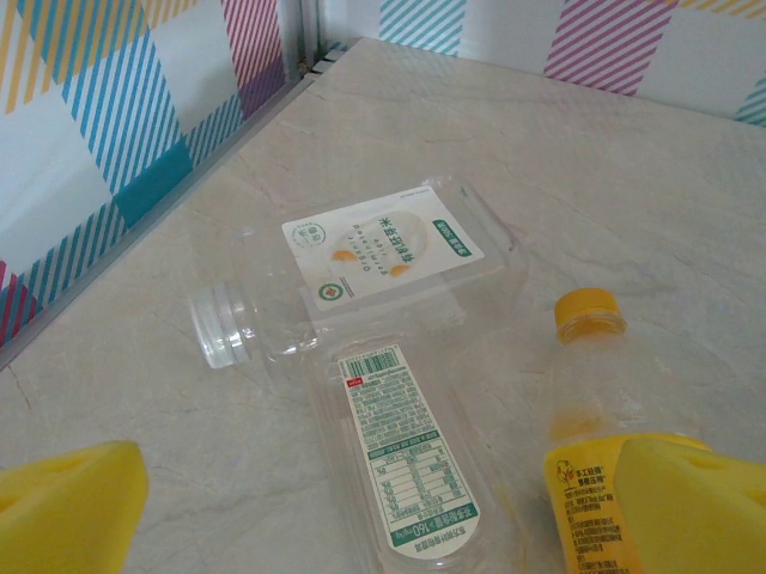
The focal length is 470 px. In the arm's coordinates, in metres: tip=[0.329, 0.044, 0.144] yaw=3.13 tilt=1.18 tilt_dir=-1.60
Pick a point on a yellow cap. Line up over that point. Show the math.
Yellow cap: at (587, 301)
Where the gripper would land: below the picture
Offset right in the picture: about 0.105 m
Offset up in the picture: about 0.110 m
Picture right, in the arm's axes = (cos(yaw), sin(yaw)) = (cos(3.13), sin(3.13)) = (-1.000, 0.012)
Picture up, in the arm's axes = (-sin(yaw), cos(yaw)) = (-0.012, -1.000)
Move = offset right * picture right + offset up * picture up = 0.105 * (-1.000, 0.012) + 0.110 * (-0.012, -1.000) = (-0.106, -0.109) m
New position = tip + move = (0.329, 0.044) + (-0.106, -0.109) = (0.223, -0.065) m
Distance to move = sqrt((-0.106)^2 + (-0.109)^2) = 0.152 m
Lined up before the move (within 0.02 m)? 0.152 >= 0.02, so no
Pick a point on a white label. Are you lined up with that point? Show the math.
White label: at (426, 505)
Where the gripper would land: below the picture
Offset right in the picture: about 0.019 m
Offset up in the picture: about 0.014 m
Picture right, in the arm's axes = (cos(yaw), sin(yaw)) = (cos(3.13), sin(3.13)) = (-1.000, 0.012)
Picture up, in the arm's axes = (-sin(yaw), cos(yaw)) = (-0.012, -1.000)
Move = offset right * picture right + offset up * picture up = 0.019 * (-1.000, 0.012) + 0.014 * (-0.012, -1.000) = (-0.019, -0.014) m
New position = tip + move = (0.329, 0.044) + (-0.019, -0.014) = (0.310, 0.030) m
Distance to move = sqrt((-0.019)^2 + (-0.014)^2) = 0.024 m
Lined up (within 0.02 m)? 0.024 >= 0.02, so no
